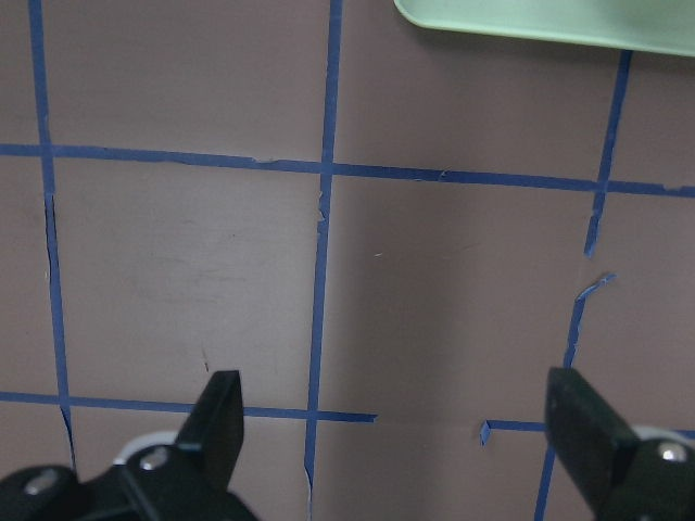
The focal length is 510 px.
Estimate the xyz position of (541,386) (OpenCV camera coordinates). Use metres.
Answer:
(0.175, 0.122, 0.483)

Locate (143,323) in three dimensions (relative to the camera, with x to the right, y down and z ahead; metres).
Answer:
(-0.193, 0.060, 0.461)

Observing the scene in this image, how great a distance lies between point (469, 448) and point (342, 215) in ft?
0.861

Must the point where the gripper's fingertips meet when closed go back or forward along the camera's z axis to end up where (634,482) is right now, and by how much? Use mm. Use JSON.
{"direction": "back", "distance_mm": 71}

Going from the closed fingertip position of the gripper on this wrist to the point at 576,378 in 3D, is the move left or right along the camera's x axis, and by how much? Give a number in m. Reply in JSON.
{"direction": "right", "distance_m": 0.046}

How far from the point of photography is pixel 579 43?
40.6 cm

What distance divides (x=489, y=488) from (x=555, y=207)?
287 millimetres

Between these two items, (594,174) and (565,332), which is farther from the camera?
(565,332)

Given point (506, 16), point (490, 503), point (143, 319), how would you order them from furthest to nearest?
point (490, 503), point (143, 319), point (506, 16)

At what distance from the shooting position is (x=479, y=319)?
0.465 m

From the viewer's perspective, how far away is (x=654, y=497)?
0.082m

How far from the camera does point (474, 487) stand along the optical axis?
0.510 meters

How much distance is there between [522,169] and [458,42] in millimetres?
117

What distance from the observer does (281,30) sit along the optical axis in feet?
1.321

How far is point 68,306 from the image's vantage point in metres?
0.457

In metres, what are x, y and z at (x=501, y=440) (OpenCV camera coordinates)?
(0.141, 0.178, 0.496)

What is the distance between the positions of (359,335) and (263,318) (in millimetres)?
89

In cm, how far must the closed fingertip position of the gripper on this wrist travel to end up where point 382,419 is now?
35.1

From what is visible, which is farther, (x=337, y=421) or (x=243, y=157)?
(x=337, y=421)

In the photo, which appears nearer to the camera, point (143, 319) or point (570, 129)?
point (570, 129)

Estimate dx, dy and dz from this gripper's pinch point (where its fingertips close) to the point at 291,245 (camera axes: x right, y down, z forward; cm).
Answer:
(-6.8, -5.0, 28.6)

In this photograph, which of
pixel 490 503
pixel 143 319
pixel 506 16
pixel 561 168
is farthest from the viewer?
pixel 490 503

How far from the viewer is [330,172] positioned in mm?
430

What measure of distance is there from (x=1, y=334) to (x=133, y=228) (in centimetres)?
16.5

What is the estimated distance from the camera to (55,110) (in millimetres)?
416

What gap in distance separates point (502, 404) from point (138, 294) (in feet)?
1.158

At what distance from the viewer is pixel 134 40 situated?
1.323 feet
